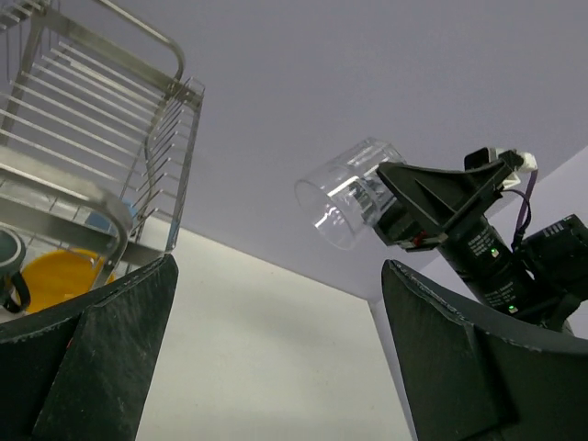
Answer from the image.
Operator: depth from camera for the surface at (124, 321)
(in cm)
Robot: Approximately 10.6 centimeters.
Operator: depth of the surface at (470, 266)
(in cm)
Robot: Approximately 36.1 centimeters.
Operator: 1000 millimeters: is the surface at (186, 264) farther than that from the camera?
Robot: No.
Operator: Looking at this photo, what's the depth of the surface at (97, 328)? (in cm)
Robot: Approximately 9.1 centimeters.
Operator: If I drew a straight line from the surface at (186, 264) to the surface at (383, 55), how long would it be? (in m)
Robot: Approximately 0.610 meters.
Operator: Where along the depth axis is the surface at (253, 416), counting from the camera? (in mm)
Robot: Approximately 687 millimeters.
